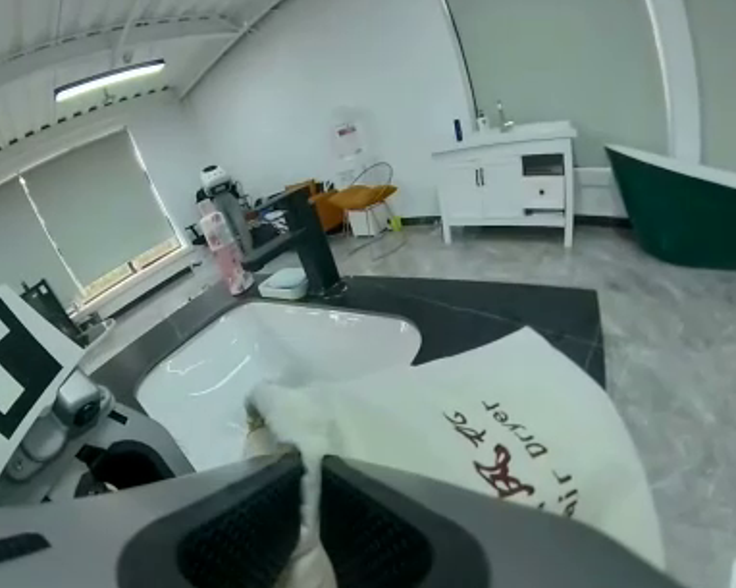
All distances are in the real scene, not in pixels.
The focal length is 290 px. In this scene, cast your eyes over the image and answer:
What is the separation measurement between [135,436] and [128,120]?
5.322 meters

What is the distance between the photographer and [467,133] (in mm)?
2344

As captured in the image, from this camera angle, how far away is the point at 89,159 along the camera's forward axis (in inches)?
113.76

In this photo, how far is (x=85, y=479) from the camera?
0.097 meters

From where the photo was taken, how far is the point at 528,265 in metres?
1.860

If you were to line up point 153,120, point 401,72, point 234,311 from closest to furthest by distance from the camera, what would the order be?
point 234,311 < point 401,72 < point 153,120

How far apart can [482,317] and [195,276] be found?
4.239 metres

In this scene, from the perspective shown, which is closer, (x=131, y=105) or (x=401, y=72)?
(x=401, y=72)

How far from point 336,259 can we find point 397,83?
1.717 m

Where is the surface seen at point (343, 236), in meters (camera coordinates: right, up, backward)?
(-0.267, 0.670, -3.349)

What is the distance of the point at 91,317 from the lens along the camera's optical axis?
287.3 cm

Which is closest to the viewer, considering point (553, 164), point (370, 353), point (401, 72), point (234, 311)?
point (370, 353)

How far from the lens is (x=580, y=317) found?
30.1 cm

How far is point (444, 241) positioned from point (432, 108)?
3.829ft

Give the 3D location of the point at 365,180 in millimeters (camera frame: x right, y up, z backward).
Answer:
(-8, 1140, -2871)

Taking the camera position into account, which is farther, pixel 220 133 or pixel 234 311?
pixel 220 133

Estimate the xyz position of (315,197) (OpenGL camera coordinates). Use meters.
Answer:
(-0.568, 1.087, -3.167)

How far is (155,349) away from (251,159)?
4.065 meters

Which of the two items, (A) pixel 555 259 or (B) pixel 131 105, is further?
(B) pixel 131 105

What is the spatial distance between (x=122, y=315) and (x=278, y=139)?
333.4 cm

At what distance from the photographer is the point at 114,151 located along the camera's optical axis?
3.173 m

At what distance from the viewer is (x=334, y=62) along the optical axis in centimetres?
250.8

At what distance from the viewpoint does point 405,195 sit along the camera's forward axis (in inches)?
115.91
